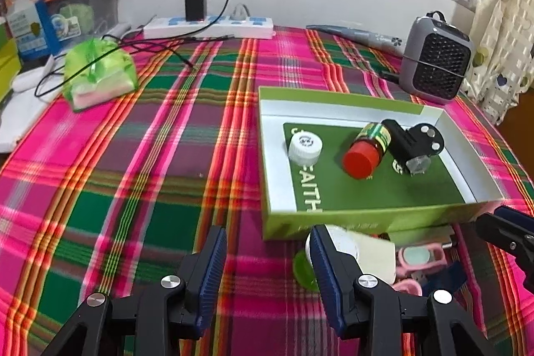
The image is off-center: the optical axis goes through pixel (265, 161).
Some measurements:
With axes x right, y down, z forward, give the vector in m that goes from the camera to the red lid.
(0.084, -0.012, 0.203)
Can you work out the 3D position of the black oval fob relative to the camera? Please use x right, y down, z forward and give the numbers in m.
(0.182, -0.032, 0.247)
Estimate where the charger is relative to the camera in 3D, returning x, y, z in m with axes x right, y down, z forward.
(-0.133, -0.306, 0.407)
